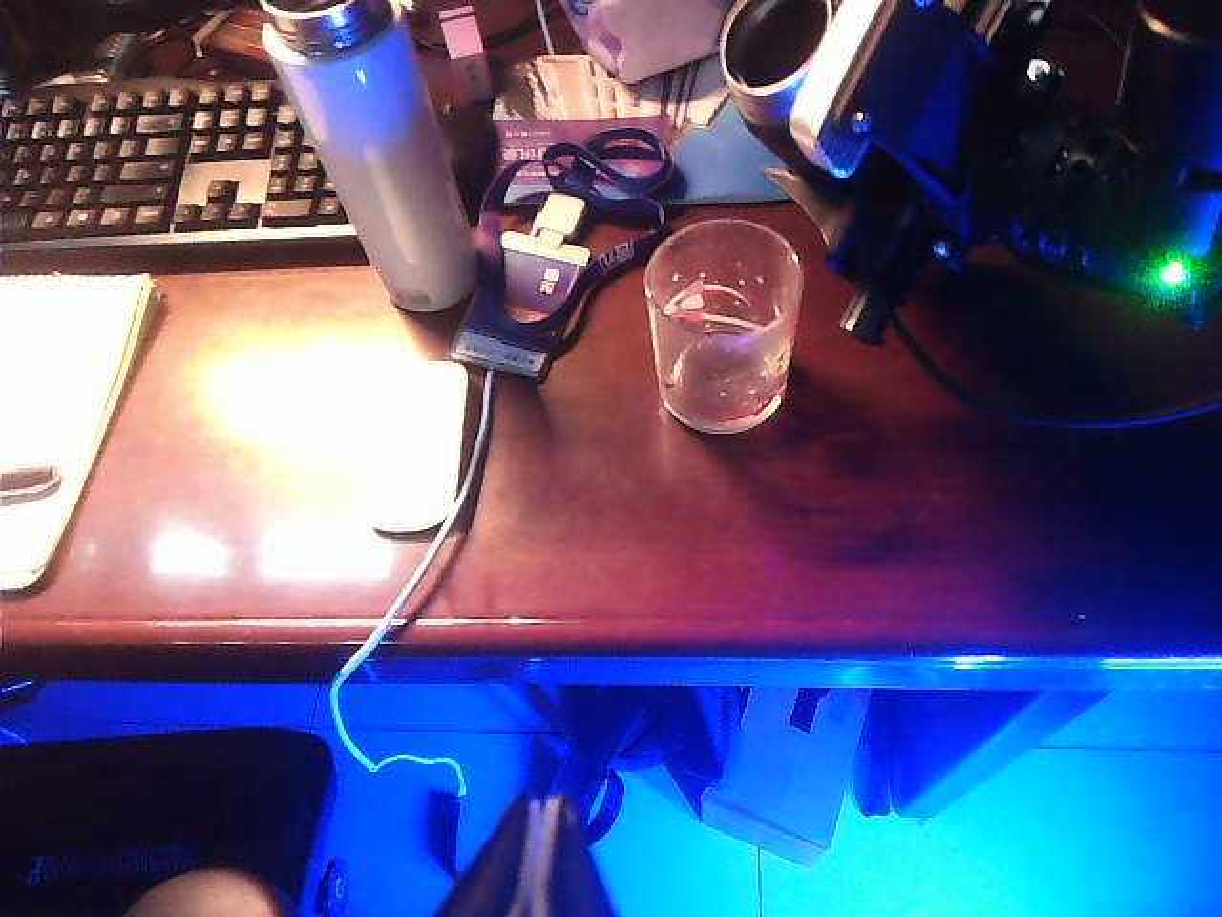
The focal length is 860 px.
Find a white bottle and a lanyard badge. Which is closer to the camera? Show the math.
White bottle: pixel (346, 62), depth ≈ 41.1 cm
Lanyard badge: pixel (537, 276), depth ≈ 55.4 cm
Depths: 41.1 < 55.4
Closer to the camera: white bottle
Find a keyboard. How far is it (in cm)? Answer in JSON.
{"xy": [134, 172], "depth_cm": 60.1}
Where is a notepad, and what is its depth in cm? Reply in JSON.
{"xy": [69, 329], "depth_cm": 55.6}
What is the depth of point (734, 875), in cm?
123.2
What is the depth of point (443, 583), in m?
0.46
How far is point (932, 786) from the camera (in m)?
1.04
